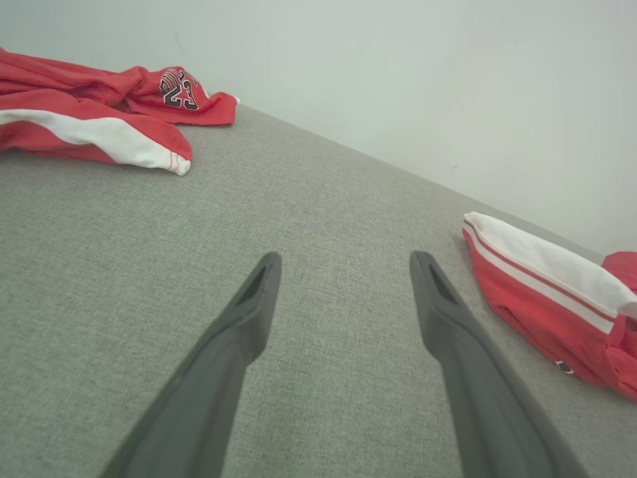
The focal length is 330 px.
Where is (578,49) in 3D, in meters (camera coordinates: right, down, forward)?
(0.459, -0.337, 0.531)

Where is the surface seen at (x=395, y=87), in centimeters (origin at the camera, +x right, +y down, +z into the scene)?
(14.5, -28.6, 60.5)

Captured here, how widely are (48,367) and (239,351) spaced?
0.470 feet

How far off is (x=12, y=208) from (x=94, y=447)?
0.533ft

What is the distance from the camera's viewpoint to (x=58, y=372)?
6.18 inches

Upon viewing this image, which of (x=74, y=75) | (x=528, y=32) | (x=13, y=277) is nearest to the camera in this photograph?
(x=13, y=277)

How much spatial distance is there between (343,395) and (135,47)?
73.6cm

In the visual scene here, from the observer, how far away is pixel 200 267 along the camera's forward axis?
0.712ft

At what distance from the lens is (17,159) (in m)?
0.24

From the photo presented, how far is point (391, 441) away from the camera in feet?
0.57

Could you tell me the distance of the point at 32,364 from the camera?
156 mm

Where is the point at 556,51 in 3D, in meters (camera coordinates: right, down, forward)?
(0.421, -0.334, 0.538)

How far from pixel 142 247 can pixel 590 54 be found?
0.75m

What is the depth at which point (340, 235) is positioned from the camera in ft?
0.92

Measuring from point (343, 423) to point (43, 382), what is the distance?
15.0cm

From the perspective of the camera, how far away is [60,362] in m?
0.16

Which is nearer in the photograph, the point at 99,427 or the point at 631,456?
the point at 99,427

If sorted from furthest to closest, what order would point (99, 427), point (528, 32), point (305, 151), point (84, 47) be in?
point (84, 47), point (528, 32), point (305, 151), point (99, 427)

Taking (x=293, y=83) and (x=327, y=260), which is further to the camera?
(x=293, y=83)

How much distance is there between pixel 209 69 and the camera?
637 millimetres

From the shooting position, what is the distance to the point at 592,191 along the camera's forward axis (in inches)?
25.39

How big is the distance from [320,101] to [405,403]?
0.58 meters
